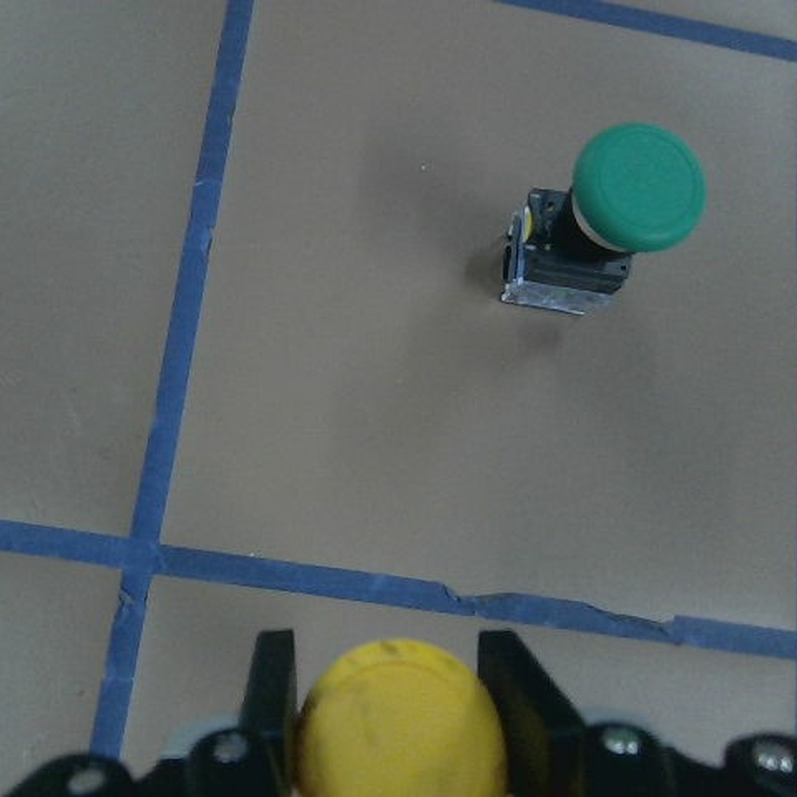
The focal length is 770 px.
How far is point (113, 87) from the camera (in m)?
0.287
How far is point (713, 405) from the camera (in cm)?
28.4
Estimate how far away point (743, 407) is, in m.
0.285
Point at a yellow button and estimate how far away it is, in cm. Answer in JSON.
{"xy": [400, 721], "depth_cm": 13.0}
